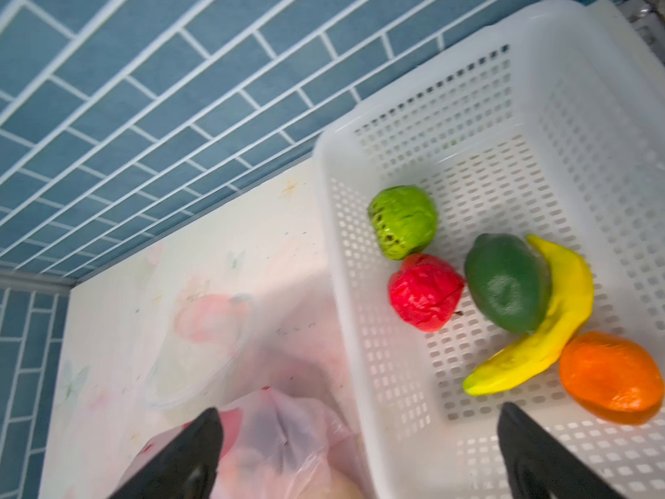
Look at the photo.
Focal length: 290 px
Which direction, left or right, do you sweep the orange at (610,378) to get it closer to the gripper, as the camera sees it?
left
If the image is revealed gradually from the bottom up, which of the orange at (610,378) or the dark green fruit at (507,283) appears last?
the dark green fruit
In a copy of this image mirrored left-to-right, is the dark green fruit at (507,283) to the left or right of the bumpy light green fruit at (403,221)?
left
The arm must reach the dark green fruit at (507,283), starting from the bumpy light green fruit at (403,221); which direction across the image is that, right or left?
right
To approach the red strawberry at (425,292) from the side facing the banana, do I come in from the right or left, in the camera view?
right
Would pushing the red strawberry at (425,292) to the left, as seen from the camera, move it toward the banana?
no
